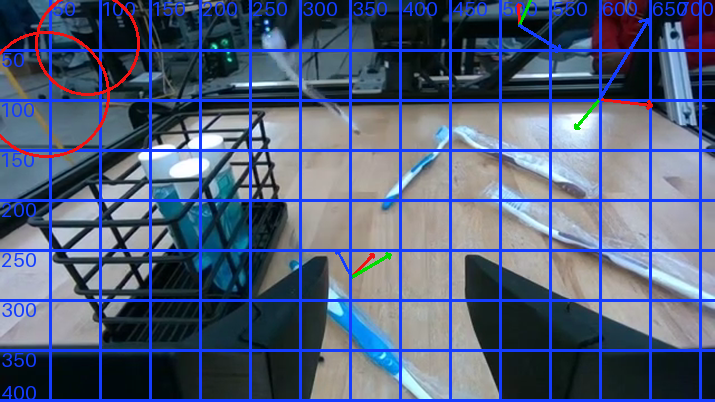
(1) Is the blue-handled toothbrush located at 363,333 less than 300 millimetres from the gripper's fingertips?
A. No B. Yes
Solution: B. Yes
